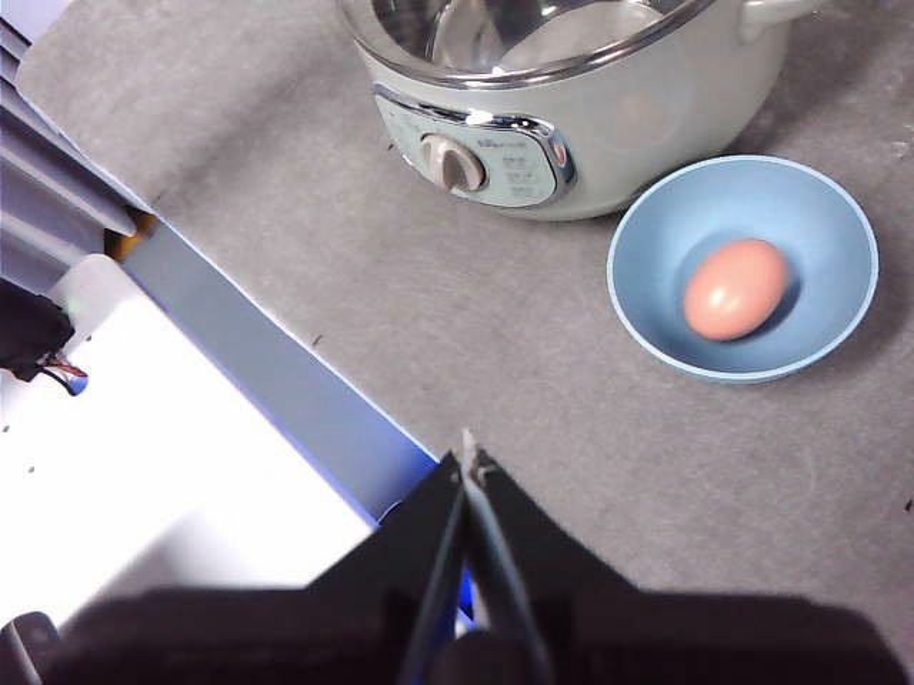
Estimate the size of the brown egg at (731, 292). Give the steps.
True span: about 5.7 cm
Opposite edges: (694, 330), (776, 248)
Apparent span = sqrt((776 - 694)^2 + (330 - 248)^2) = 116 px
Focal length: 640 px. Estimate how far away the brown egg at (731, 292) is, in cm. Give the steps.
Depth = focal length * true span / apparent span = 640 * 5.7 / 116 = 31.4 cm
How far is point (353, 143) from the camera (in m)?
0.496
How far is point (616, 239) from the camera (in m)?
0.336
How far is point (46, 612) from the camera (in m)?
0.434
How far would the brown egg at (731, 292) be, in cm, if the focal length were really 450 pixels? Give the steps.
Depth = focal length * true span / apparent span = 450 * 5.7 / 116 = 22.1 cm
